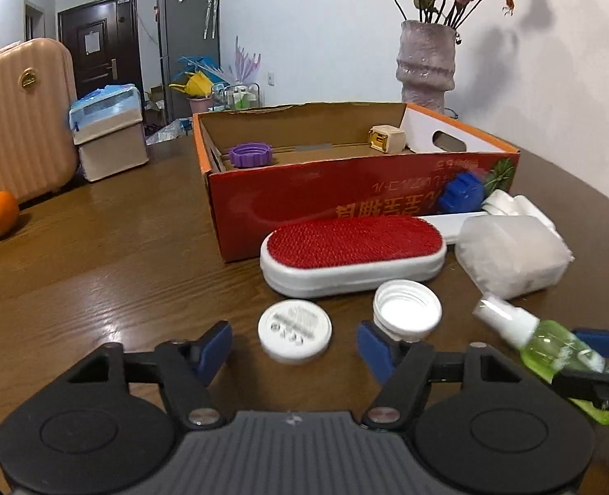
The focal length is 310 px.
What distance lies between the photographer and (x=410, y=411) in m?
0.06

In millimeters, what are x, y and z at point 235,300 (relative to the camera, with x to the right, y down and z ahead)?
(-44, 34, 189)

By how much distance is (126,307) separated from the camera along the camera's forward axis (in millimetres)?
178

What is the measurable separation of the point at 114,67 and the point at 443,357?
4.69m

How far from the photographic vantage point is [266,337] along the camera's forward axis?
0.15 metres

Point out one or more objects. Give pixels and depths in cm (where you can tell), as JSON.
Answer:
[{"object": "white lint brush", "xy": [354, 254], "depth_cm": 18.6}, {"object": "flat white cap", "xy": [295, 333], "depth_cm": 15.7}, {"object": "purple ring-shaped lid", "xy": [250, 154]}, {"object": "upturned white threaded lid", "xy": [407, 308], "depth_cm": 16.5}, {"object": "small beige cube", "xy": [386, 139], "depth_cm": 40.6}, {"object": "red cardboard box", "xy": [338, 191], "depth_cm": 21.3}]

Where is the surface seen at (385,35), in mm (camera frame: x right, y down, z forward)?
(278, -718, 835)

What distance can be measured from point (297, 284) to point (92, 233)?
0.22 m

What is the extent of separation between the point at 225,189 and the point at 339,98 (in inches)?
46.00

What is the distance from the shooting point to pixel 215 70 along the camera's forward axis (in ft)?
6.79

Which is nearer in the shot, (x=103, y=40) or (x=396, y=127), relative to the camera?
(x=396, y=127)

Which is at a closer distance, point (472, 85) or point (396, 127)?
point (396, 127)

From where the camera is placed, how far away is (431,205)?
0.837ft

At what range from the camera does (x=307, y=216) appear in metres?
0.22

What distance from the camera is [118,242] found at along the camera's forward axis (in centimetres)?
23.8

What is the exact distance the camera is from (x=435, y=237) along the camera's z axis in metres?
0.20

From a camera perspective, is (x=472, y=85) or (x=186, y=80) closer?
(x=472, y=85)

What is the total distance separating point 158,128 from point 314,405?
395.9cm
